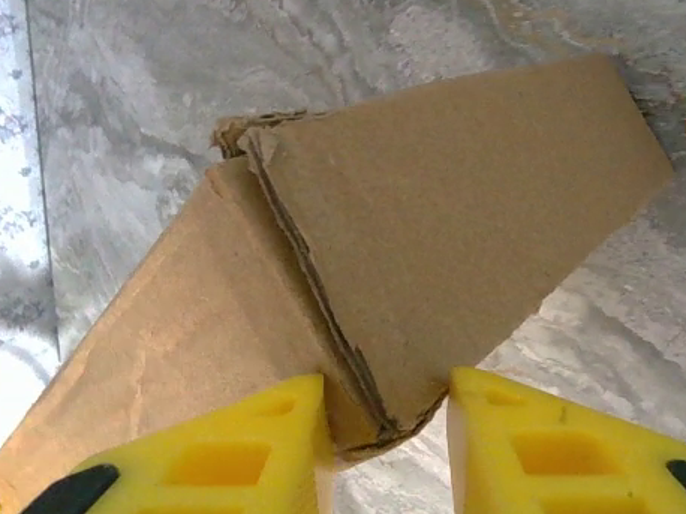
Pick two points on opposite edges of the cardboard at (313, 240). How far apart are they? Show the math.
True size ≈ 5.5 cm
Endpoints: (290, 114), (354, 459)
Size in pixels = √((354 - 290)² + (459 - 114)²) = 351 px
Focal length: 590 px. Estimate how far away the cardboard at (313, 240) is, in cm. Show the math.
Depth = focal length · true size / size in pixels = 590 · 5.5 / 351 = 9.2 cm
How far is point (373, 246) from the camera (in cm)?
9.5
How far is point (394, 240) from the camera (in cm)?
9.8
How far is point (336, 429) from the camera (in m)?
0.088
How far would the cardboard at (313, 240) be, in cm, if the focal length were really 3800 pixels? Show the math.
Depth = focal length · true size / size in pixels = 3800 · 5.5 / 351 = 59.5 cm
